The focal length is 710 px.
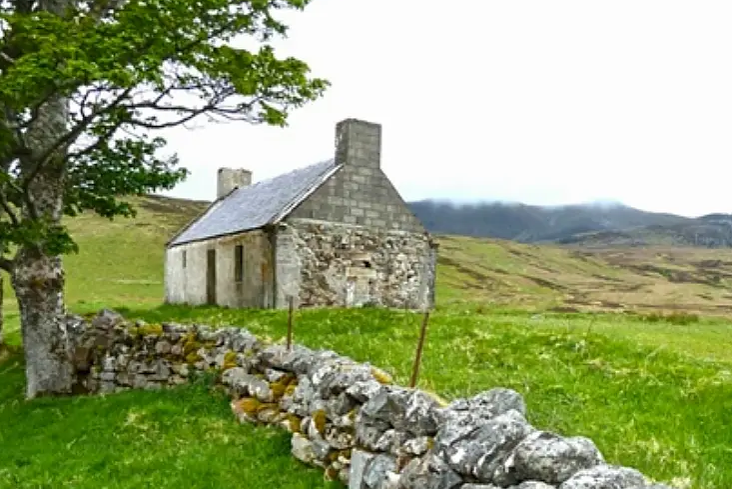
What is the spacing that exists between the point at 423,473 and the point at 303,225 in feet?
74.8

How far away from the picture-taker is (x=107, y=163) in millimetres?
18790

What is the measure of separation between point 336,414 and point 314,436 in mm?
607

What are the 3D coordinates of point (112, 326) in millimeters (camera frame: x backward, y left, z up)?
(-17768, 6365, -2056)

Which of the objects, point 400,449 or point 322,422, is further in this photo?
point 322,422

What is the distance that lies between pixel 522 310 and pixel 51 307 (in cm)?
2483

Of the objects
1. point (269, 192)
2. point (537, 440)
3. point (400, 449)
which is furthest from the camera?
point (269, 192)

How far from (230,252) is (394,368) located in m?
22.0

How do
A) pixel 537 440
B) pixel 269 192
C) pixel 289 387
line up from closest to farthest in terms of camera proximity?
pixel 537 440
pixel 289 387
pixel 269 192

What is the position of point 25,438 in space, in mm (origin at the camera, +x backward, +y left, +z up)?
(-13294, 6394, -3639)

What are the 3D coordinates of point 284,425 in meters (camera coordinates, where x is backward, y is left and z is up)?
(-10.97, 1.27, -2.81)

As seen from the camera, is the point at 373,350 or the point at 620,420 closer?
the point at 620,420

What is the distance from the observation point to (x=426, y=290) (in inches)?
1290

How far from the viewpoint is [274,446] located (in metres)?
10.5

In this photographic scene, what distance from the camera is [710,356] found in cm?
1548

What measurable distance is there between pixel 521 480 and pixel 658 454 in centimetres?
228

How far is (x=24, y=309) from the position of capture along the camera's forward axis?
1655cm

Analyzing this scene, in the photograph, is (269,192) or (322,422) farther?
(269,192)

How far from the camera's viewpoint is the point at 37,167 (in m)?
15.1

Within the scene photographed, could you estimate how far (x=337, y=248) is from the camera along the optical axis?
98.7ft

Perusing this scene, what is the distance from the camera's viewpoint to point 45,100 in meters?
14.2

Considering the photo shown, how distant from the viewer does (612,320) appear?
27.1 metres

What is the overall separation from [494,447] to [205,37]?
36.9 feet
